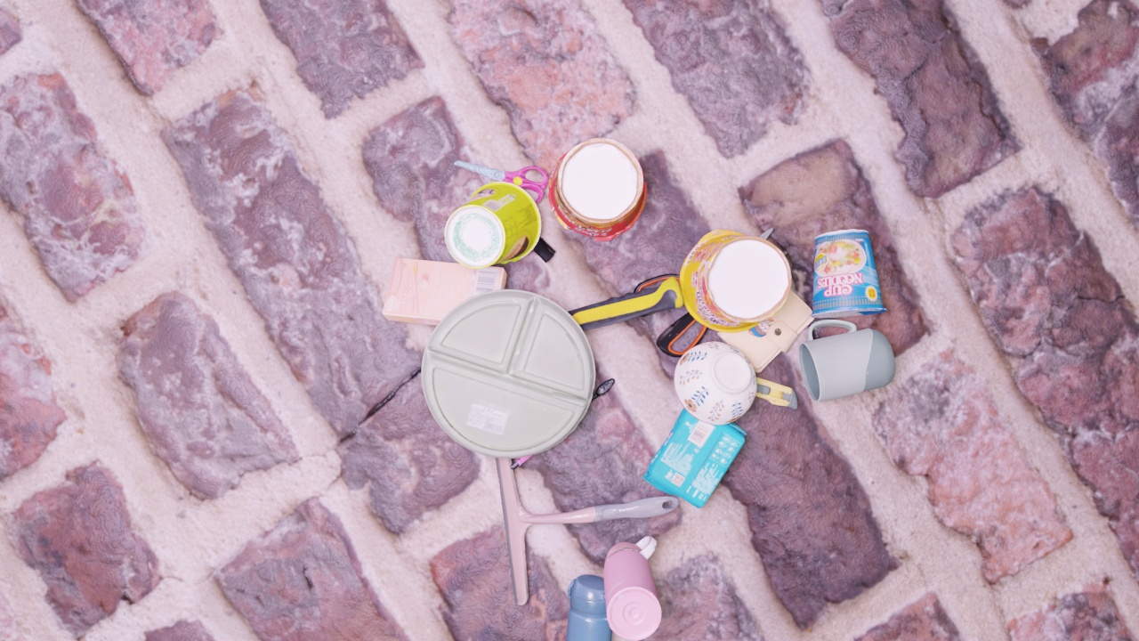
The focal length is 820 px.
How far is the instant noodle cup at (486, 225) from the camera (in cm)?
106.3
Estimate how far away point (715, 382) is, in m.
1.06
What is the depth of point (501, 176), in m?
1.12
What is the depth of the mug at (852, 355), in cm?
110.9
